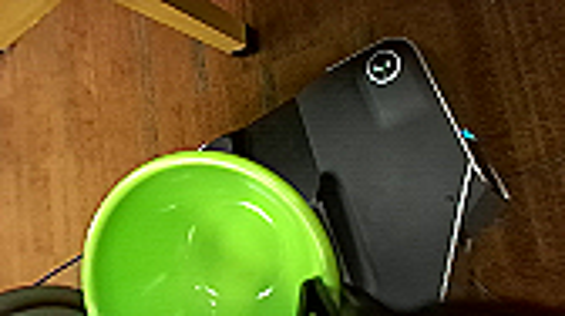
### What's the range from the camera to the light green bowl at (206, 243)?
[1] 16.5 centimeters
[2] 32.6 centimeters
[1] 16.5 centimeters

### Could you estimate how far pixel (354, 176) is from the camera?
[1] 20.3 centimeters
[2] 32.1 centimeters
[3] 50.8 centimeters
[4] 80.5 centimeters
[3] 50.8 centimeters

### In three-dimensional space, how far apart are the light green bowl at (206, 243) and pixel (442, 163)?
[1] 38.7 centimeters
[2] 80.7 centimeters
[1] 38.7 centimeters

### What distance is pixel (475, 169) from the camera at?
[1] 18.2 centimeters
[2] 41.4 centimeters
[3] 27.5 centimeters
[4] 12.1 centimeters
[2] 41.4 centimeters

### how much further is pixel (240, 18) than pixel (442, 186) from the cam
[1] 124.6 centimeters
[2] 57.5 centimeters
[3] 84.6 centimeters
[2] 57.5 centimeters

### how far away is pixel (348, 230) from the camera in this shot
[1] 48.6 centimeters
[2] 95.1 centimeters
[1] 48.6 centimeters

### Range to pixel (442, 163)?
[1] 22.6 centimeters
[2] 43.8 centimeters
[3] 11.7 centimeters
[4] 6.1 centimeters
[2] 43.8 centimeters

